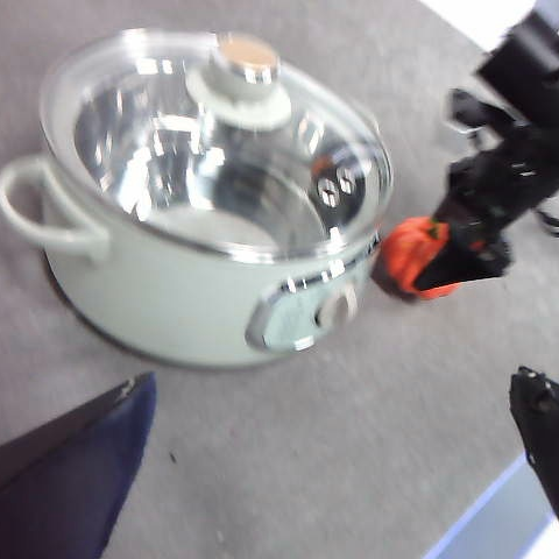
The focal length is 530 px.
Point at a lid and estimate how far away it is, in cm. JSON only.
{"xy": [219, 175], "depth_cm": 49.5}
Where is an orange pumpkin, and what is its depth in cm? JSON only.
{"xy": [414, 243], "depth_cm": 48.3}
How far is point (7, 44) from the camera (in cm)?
60.1
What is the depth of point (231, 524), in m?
0.343
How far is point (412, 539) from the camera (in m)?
0.369
